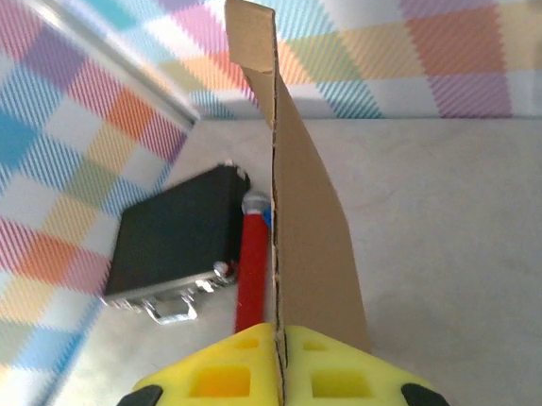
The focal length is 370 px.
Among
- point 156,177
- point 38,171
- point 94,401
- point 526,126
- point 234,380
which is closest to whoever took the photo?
point 234,380

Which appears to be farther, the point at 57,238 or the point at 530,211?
the point at 57,238

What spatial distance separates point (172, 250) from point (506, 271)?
18.60 inches

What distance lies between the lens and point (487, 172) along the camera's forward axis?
1.448 ft

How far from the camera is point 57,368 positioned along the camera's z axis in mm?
797

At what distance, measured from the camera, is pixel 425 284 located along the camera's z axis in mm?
426

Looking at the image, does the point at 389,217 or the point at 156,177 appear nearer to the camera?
the point at 389,217

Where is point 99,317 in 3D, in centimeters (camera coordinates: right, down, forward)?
(-35.5, 23.7, 76.5)

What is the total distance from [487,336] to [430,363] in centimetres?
6.4

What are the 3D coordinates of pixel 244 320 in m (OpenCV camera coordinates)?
(-0.037, 0.161, 0.508)

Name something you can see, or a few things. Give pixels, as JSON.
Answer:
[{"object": "cardboard", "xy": [304, 234]}]

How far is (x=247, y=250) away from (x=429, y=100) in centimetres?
32.8

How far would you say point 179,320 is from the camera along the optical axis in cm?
62.7

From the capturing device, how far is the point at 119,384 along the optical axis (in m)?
0.644

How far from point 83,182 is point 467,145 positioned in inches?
28.11

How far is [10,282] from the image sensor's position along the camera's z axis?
2.325 feet

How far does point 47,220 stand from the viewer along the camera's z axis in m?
0.738

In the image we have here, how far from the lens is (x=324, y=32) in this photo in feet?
1.527
